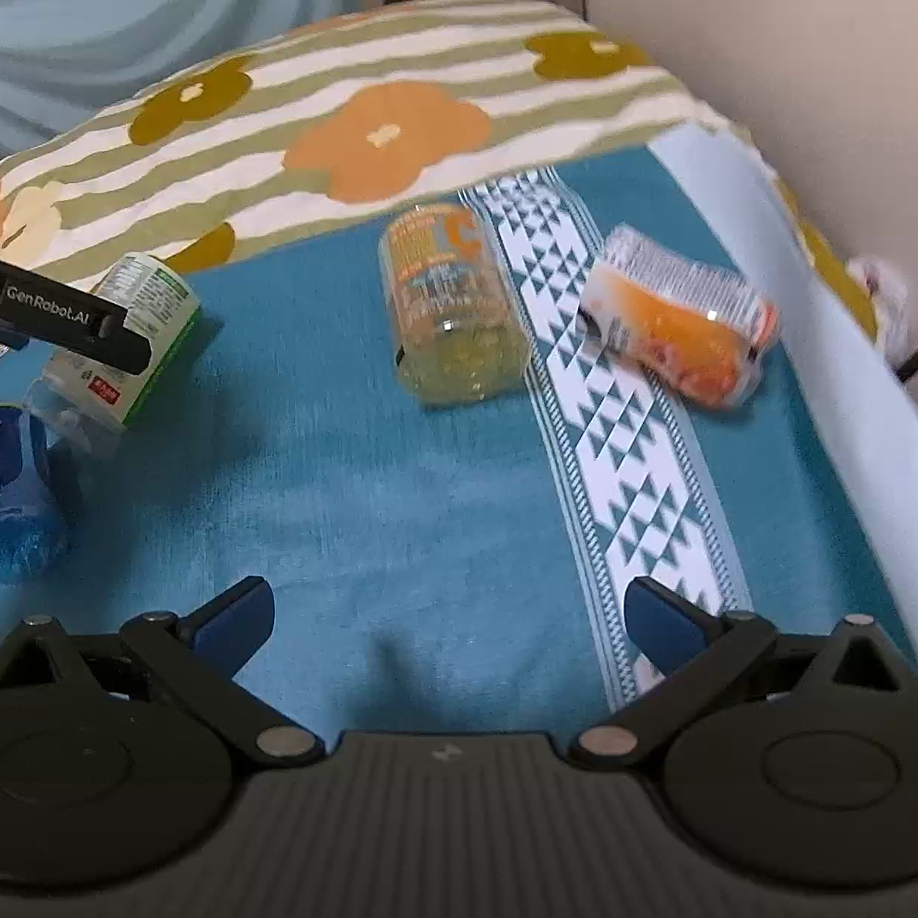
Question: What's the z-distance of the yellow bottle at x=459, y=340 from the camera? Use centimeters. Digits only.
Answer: 22.3

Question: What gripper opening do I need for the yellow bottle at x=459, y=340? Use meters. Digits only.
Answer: 0.054

